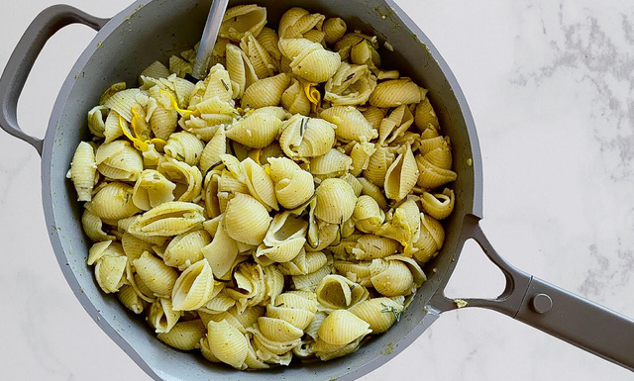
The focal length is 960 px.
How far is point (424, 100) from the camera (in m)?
0.599
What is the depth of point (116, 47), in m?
0.583
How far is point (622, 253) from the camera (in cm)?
67.5
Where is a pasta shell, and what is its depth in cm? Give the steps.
Location: (167, 220)
Opposite edges: (128, 229), (202, 211)
Apparent size = √((202 - 128)² + (229 - 211)²) = 76 px
Actual size ≈ 4.4 cm
Depth = focal length × actual size / apparent size = 960 × 4.4 / 76 = 55.6 cm
